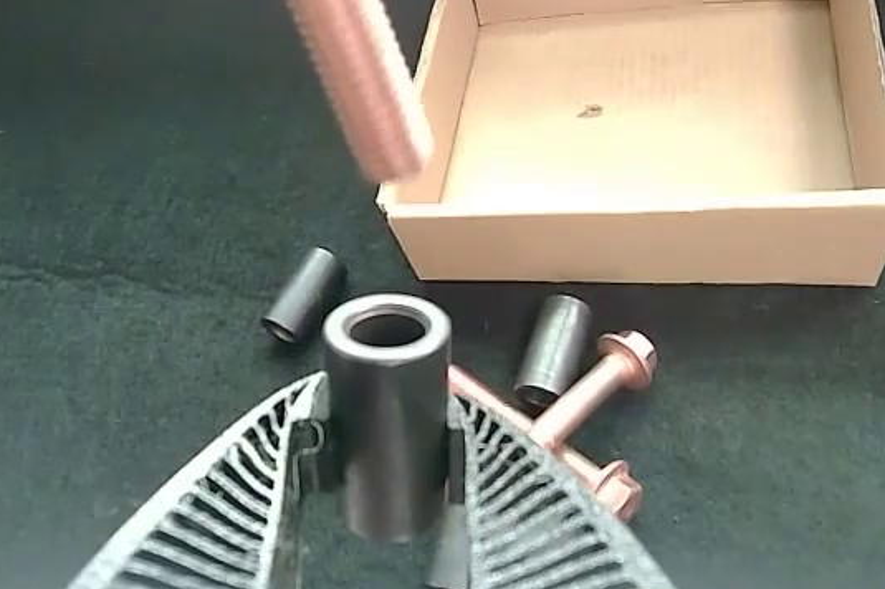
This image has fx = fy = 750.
Edge to edge, the sleeve spans 0.018 m.
At its longest, the sleeve measures roughly 0.041 m.
From where the picture was taken, the tabletop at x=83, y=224 is about 0.384 m away.
The distance between the lens and the box is 0.255 m.
The sleeve sits 0.115 m from the camera.
